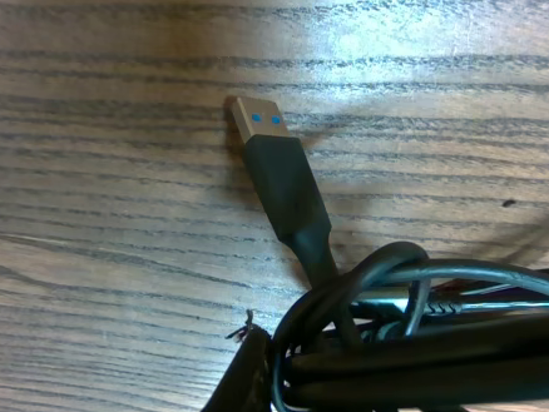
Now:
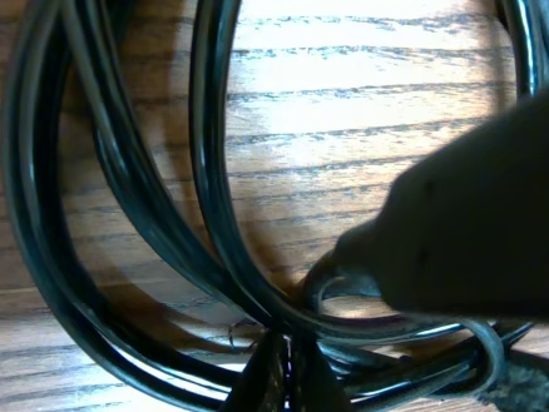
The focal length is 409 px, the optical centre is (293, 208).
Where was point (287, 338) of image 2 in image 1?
on the gripper
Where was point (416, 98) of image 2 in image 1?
out of view
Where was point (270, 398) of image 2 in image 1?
on the gripper
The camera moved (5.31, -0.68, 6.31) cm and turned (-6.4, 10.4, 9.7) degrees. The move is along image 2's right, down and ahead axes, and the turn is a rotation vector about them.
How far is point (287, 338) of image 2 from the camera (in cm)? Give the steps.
Same point in image 1: it moves with the camera, so can't triangulate
Depth by eye ≈ 8.9 cm
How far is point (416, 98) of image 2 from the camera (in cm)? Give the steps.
Same point in image 1: out of view, so can't triangulate
Depth by eye ≈ 8.4 cm
